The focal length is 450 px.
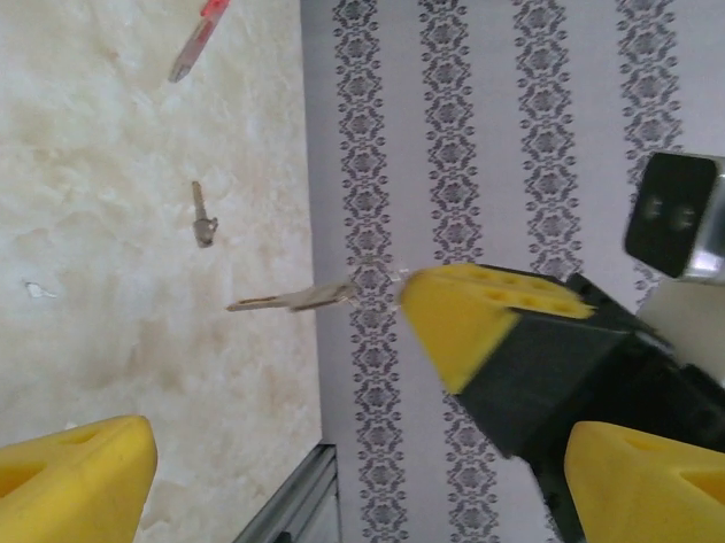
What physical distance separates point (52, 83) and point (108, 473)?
0.23 meters

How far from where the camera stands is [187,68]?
34.5 centimetres

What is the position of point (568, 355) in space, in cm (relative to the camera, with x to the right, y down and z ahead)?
(6.5, 2.7, 14.3)

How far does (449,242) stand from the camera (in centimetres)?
66.8

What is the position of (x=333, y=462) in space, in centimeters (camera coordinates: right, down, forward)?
(-4.4, 29.0, 68.1)

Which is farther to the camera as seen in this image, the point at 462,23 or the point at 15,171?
the point at 462,23

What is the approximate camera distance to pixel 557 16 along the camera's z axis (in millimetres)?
643

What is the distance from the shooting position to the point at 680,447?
7.8cm

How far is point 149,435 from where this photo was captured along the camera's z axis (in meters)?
0.09

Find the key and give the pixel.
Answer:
(286, 301)

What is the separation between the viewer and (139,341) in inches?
11.03

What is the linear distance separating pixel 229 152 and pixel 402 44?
40.4 centimetres

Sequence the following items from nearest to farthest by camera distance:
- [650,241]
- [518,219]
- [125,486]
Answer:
[125,486], [650,241], [518,219]

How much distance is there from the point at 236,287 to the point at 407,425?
15.12 inches

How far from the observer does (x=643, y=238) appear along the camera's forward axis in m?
0.17

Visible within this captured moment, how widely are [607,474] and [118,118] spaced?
0.997 feet

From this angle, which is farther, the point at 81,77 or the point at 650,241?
the point at 81,77

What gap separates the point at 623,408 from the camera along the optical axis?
0.494ft
